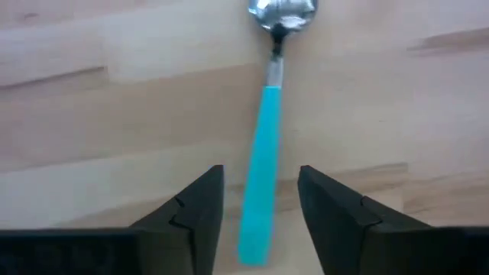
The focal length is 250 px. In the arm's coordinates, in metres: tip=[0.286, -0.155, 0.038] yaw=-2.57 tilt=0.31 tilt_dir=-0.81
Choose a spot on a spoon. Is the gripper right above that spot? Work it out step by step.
Spoon: pixel (263, 145)
Spot straight below the gripper: (265, 163)
Gap right in the image ≈ -0.001 m
Gap up in the image ≈ 0.011 m
Image right, in the arm's axes = (cos(yaw), sin(yaw)) = (cos(-2.57), sin(-2.57)) = (-0.841, -0.541)
Image up, in the arm's axes = (-sin(yaw), cos(yaw)) = (0.541, -0.841)
Move = gap right × image right + gap up × image up = -0.001 × (-0.841, -0.541) + 0.011 × (0.541, -0.841) = (0.007, -0.009) m
Target = tip + move = (0.286, -0.155) + (0.007, -0.009) = (0.293, -0.164) m
Length of the move = √(0.007² + (-0.009)²) = 0.011 m
Lined up (within 0.02 m)? 0.011 < 0.02, so yes
